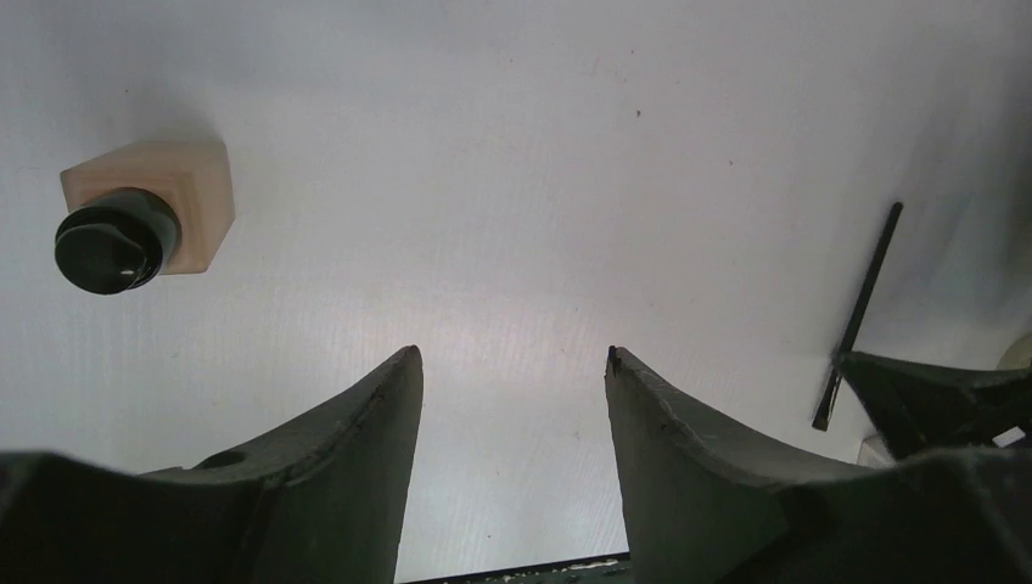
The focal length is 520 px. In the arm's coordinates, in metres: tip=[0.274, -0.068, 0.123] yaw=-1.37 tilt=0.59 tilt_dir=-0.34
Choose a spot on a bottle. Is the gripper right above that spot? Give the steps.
Bottle: pixel (146, 224)
Where the gripper would land: (436, 246)
Gap right in the picture ≈ -0.088 m
Gap up in the picture ≈ 0.040 m
Picture right, in the arm's axes = (cos(yaw), sin(yaw)) = (cos(-1.37), sin(-1.37)) = (0.199, -0.980)
Picture up, in the arm's axes = (-sin(yaw), cos(yaw)) = (0.980, 0.199)
Move = gap right · picture right + gap up · picture up = -0.088 · (0.199, -0.980) + 0.040 · (0.980, 0.199) = (0.022, 0.094) m
New position = tip + move = (0.274, -0.068) + (0.022, 0.094) = (0.296, 0.026) m
Distance to move = √(0.022² + 0.094²) = 0.097 m
Lined up (within 0.02 m)? 0.097 ≥ 0.02, so no
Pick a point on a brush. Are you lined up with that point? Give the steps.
Brush: pixel (862, 310)
Where the gripper would land: (436, 246)
Gap right in the picture ≈ 0.297 m
Gap up in the picture ≈ -0.076 m
Picture right, in the arm's axes = (cos(yaw), sin(yaw)) = (cos(-1.37), sin(-1.37)) = (0.199, -0.980)
Picture up, in the arm's axes = (-sin(yaw), cos(yaw)) = (0.980, 0.199)
Move = gap right · picture right + gap up · picture up = 0.297 · (0.199, -0.980) + (-0.076) · (0.980, 0.199) = (-0.015, -0.306) m
New position = tip + move = (0.274, -0.068) + (-0.015, -0.306) = (0.259, -0.374) m
Distance to move = √((-0.015)² + (-0.306)²) = 0.306 m
Lined up (within 0.02 m)? 0.306 ≥ 0.02, so no
